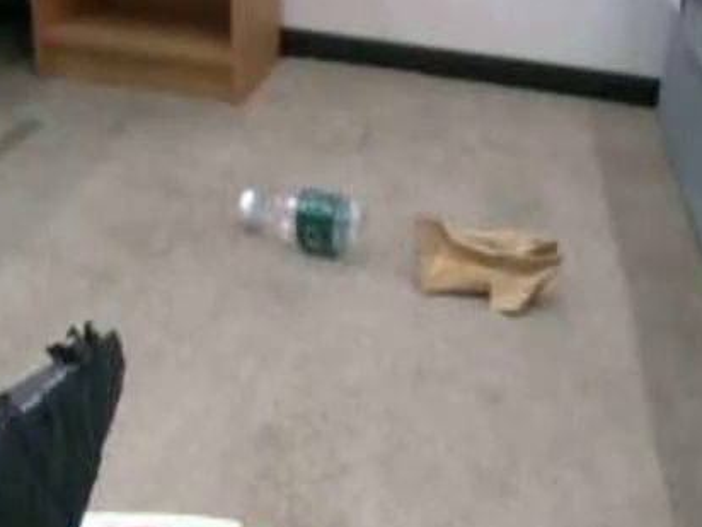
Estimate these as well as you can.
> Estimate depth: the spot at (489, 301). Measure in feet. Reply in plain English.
3.4 ft, roughly.
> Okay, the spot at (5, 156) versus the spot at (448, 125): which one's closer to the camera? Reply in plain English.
The spot at (5, 156).
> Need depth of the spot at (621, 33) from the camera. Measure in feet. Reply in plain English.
I'd estimate 5.7 ft.
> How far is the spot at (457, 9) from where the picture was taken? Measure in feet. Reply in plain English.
The spot at (457, 9) sits about 5.9 ft away.
